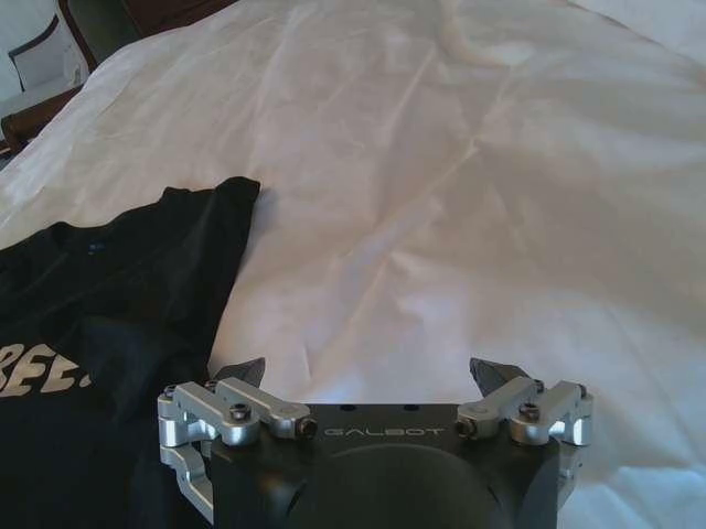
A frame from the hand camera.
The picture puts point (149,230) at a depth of 47.0 cm.
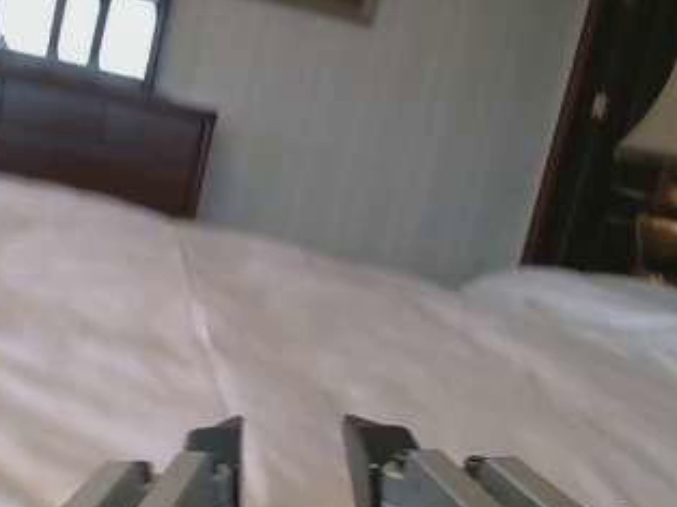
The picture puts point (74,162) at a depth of 293.1 cm.
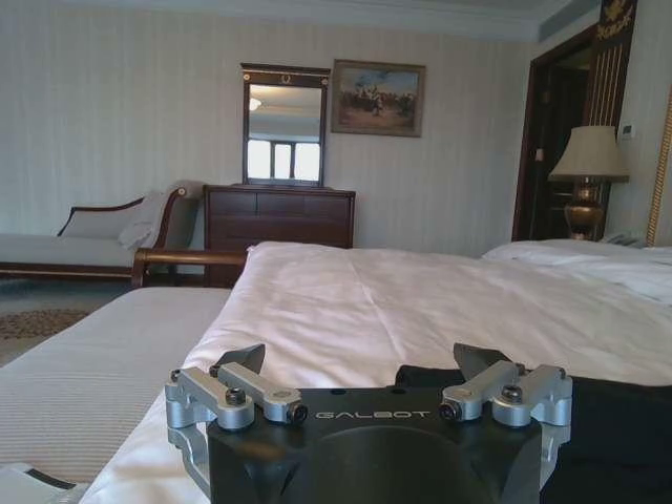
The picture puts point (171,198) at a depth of 283.6 cm.
